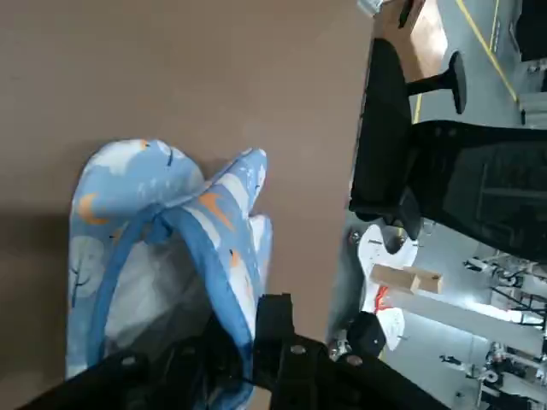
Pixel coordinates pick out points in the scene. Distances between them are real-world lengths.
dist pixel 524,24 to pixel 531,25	0.2 ft.
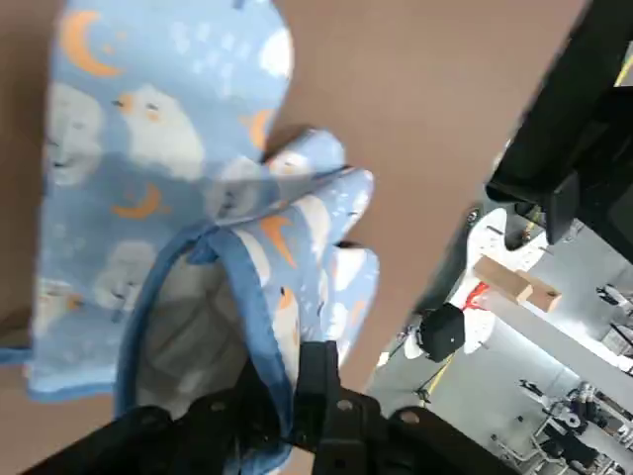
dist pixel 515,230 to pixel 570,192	4.4 ft.
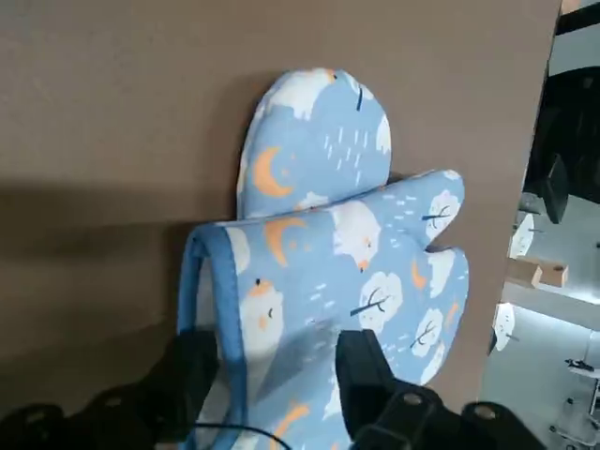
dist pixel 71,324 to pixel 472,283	1.2 ft.
